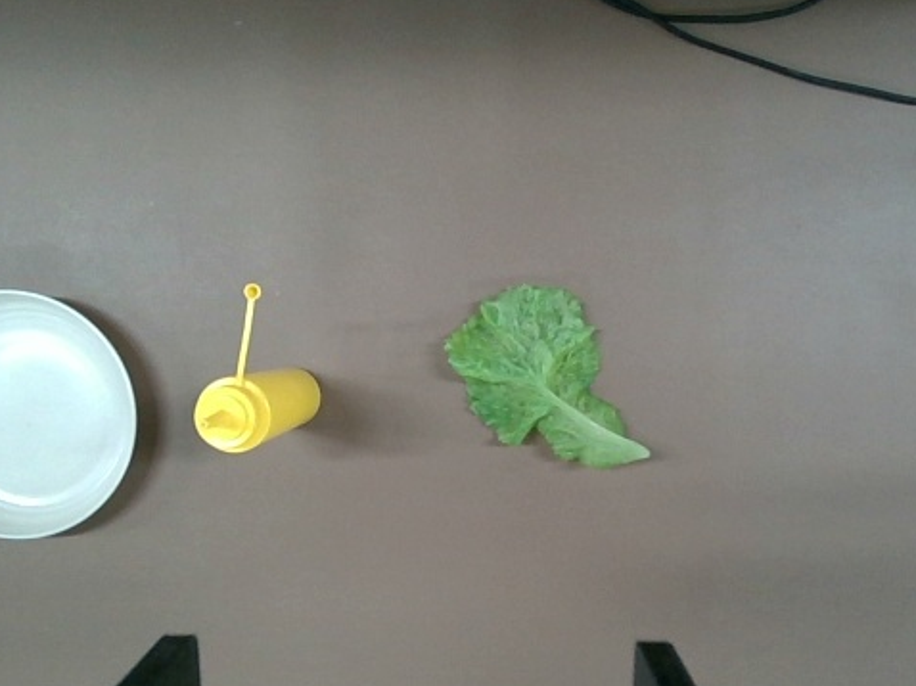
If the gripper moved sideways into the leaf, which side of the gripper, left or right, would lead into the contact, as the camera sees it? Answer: right
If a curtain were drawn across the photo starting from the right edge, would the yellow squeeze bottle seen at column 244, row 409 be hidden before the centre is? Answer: no
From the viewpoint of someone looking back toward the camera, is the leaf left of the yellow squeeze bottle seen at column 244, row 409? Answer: yes
